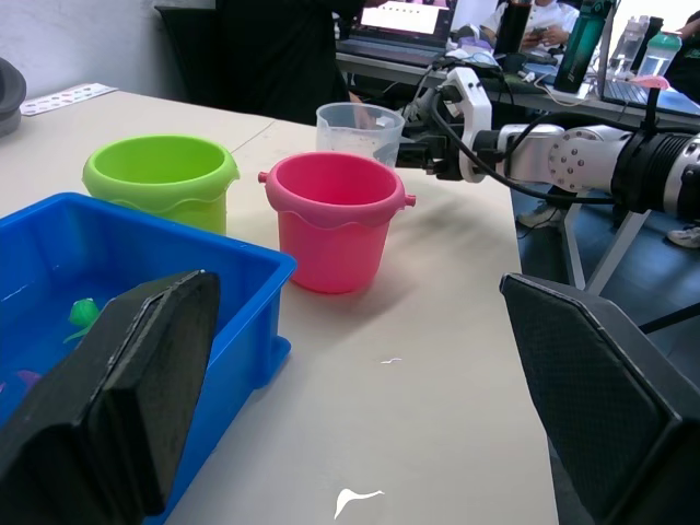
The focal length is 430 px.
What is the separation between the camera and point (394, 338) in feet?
1.146

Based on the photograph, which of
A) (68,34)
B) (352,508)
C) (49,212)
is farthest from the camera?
(68,34)

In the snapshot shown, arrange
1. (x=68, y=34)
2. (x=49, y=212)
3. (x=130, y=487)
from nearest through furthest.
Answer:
1. (x=130, y=487)
2. (x=49, y=212)
3. (x=68, y=34)

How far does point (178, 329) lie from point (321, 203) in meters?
0.252

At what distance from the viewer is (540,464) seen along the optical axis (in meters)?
0.270

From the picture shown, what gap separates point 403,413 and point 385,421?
0.56 inches

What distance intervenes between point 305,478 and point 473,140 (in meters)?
0.372

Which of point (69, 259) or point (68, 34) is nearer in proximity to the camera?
point (69, 259)

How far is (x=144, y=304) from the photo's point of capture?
0.072 meters

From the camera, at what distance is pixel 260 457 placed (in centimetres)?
25.4

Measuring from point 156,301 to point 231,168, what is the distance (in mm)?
306

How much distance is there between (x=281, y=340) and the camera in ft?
1.031

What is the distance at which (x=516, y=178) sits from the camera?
1.499 ft

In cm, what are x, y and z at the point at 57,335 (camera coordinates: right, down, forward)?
(-21.1, 5.4, 31.1)

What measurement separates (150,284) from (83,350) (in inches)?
0.84

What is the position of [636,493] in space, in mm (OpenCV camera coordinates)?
(42, 34, 61)

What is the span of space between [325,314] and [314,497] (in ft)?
0.496

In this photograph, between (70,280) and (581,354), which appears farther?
(70,280)

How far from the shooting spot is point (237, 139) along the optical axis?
686 mm

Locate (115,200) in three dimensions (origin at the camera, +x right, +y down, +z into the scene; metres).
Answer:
(-0.173, -0.045, 0.320)

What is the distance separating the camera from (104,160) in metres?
0.350

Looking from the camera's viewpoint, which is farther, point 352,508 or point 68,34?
point 68,34

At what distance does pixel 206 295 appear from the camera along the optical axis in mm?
90
